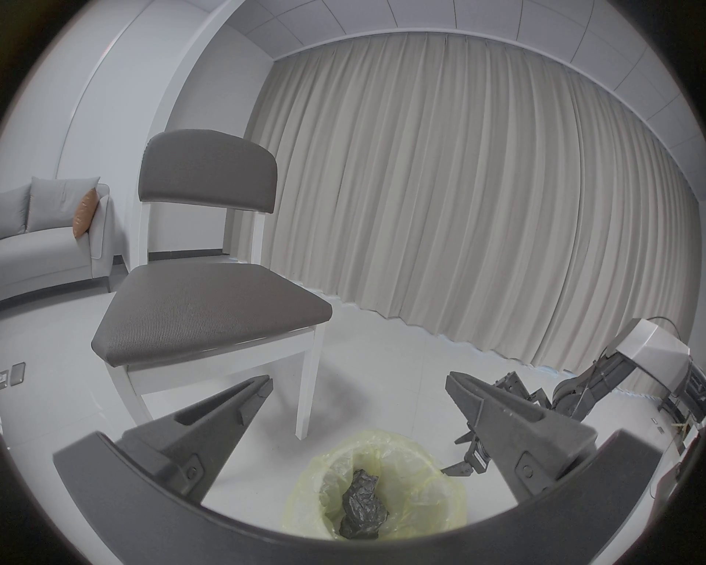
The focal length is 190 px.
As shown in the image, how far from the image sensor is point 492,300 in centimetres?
119.4

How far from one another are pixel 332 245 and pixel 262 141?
5.175 feet

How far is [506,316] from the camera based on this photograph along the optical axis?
3.804 feet

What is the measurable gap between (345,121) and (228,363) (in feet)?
6.496

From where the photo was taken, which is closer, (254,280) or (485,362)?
(254,280)

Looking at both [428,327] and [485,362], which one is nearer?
[485,362]

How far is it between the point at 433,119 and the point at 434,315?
1537mm

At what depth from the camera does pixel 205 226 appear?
1.879m

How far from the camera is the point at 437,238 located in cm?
127.5

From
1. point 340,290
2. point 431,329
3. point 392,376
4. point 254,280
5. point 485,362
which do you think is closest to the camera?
point 254,280

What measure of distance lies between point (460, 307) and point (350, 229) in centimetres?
106.1

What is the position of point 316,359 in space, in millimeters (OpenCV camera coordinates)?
(-81, 164, 392)

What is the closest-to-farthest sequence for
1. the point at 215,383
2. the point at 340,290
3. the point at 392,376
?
1. the point at 215,383
2. the point at 392,376
3. the point at 340,290

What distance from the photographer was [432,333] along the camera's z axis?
136.3 centimetres

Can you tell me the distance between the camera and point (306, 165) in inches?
62.40

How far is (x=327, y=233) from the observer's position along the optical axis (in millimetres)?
1653

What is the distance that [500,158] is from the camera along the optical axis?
995mm

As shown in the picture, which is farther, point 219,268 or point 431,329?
point 431,329

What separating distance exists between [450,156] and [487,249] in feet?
2.410

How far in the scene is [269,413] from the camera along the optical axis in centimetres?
51.4

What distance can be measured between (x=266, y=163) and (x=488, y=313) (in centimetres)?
156.9

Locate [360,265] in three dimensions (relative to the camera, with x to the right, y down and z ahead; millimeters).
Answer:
(55, -154, 1559)

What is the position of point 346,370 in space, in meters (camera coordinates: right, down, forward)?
(-0.032, 0.397, 0.823)
